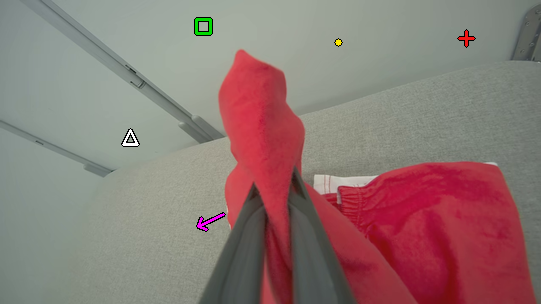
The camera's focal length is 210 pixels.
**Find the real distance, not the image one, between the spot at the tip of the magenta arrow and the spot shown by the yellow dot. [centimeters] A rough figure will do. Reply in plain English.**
About 45 cm.

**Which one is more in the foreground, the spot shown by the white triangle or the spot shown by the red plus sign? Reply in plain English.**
The spot shown by the red plus sign sits closer.

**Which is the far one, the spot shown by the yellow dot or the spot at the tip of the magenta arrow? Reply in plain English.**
The spot shown by the yellow dot is more distant.

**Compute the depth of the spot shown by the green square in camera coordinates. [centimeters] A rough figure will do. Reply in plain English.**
Approximately 47 cm.

